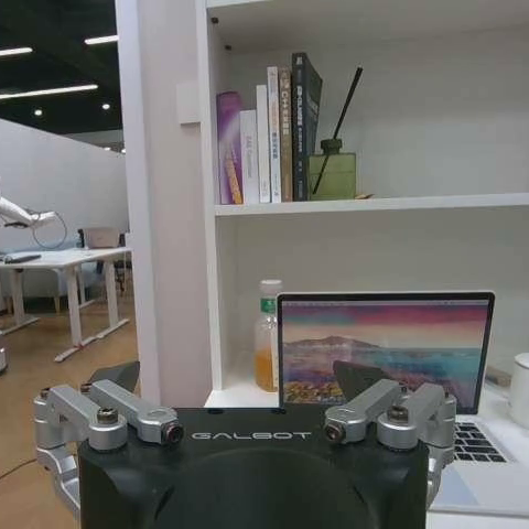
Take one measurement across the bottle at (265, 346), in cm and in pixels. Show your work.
Physical size ≈ 20.3 cm
Opposite edges: (264, 389), (269, 280)
Apparent size = √((269 - 264)² + (389 - 280)²) = 109 px
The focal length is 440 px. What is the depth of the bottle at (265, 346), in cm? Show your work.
Distance = focal length × physical size / apparent size = 440 × 20.3 / 109 = 81.9 cm
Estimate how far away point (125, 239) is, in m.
4.816
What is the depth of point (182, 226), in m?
1.038
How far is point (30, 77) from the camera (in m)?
6.427
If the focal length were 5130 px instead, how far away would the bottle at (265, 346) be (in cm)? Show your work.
Distance = focal length × physical size / apparent size = 5130 × 20.3 / 109 = 955.4 cm
